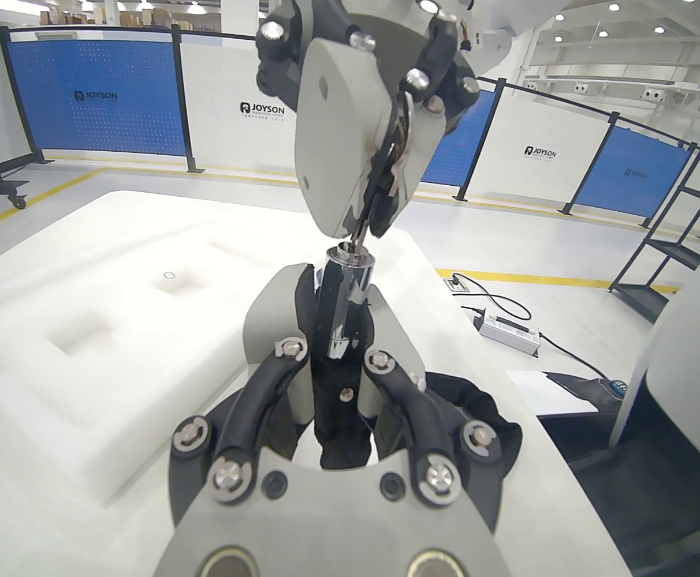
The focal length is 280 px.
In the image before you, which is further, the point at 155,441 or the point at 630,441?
the point at 630,441

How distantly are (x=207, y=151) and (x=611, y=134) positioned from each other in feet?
13.914

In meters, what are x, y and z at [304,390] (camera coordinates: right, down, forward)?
(-0.015, 0.033, 0.088)

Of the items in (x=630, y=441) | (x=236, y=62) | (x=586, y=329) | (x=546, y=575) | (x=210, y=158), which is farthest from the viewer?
(x=210, y=158)

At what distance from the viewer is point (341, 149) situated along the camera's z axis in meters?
0.076

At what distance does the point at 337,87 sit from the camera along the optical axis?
0.070 meters

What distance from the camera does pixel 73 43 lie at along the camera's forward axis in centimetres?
190.8

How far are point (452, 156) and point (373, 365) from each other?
325.1cm

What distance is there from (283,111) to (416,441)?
3.002m

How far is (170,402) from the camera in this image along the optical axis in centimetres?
16.1

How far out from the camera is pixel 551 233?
8.781 ft

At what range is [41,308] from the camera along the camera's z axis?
197mm

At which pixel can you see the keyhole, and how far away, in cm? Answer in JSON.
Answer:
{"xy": [352, 250], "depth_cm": 10.9}

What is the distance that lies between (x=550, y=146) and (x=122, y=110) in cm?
421.9

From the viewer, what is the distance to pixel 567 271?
2.059 meters

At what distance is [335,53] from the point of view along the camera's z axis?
6.7cm

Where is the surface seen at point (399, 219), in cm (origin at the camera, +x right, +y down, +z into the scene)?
(42.6, -59.0, 239.6)

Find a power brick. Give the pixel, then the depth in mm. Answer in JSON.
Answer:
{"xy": [508, 332], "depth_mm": 1243}

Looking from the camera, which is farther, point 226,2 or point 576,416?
point 226,2
